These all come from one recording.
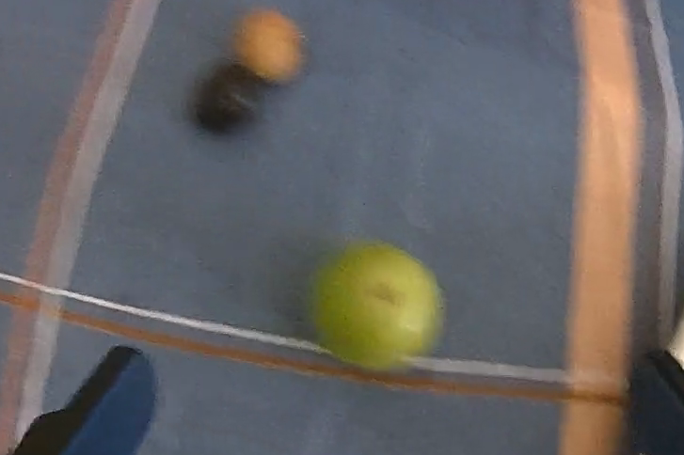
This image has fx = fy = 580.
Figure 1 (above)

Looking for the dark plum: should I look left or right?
left
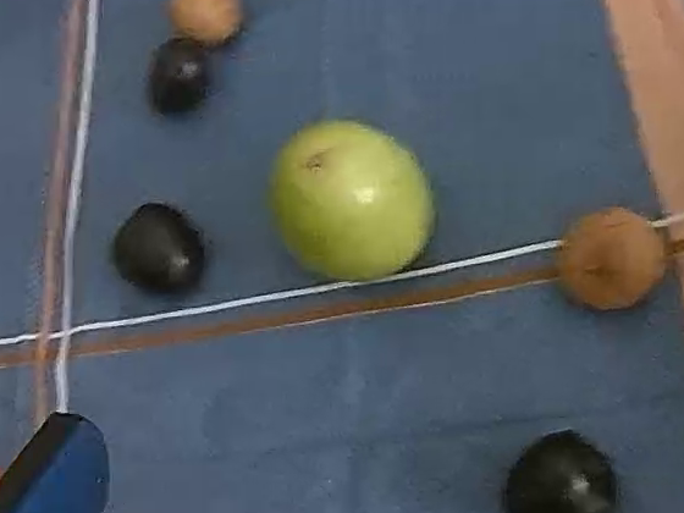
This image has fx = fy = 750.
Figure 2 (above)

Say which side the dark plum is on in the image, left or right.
right
